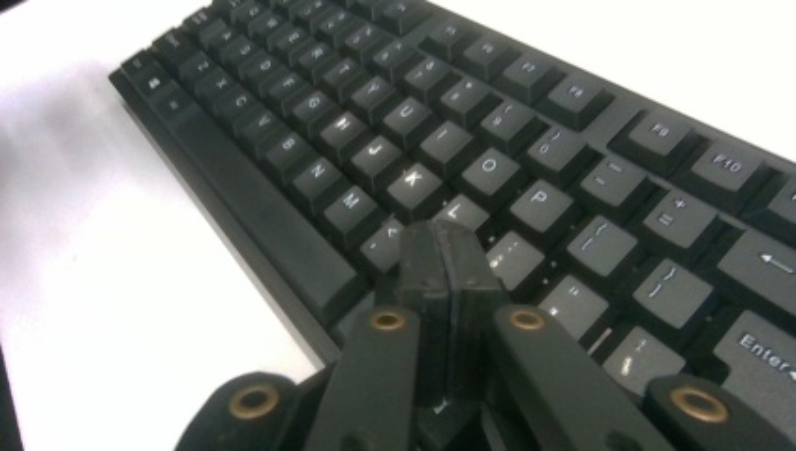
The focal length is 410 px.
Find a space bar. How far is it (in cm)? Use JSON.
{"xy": [320, 275], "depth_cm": 12.1}
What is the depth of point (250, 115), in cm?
16.3
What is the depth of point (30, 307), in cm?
16.1
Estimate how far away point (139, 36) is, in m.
0.25
